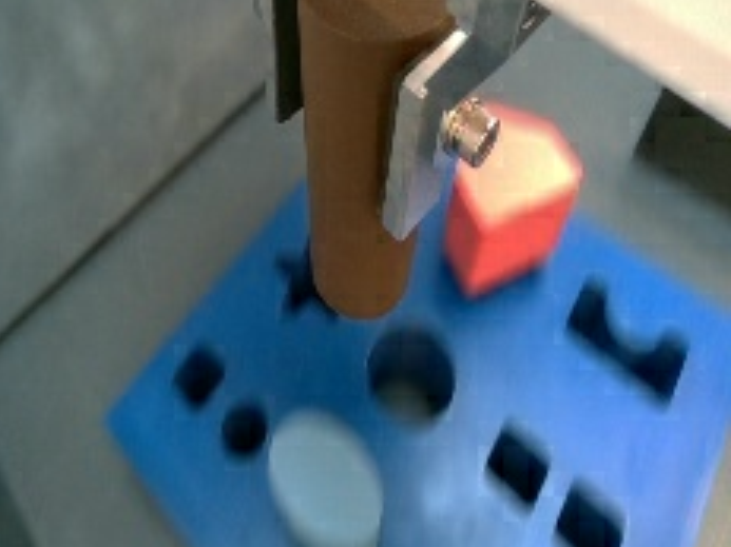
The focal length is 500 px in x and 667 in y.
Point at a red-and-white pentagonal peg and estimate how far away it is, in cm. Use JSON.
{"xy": [514, 203], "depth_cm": 22.2}
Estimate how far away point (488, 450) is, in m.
0.22
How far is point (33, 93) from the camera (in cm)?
32.9
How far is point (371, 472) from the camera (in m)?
0.17
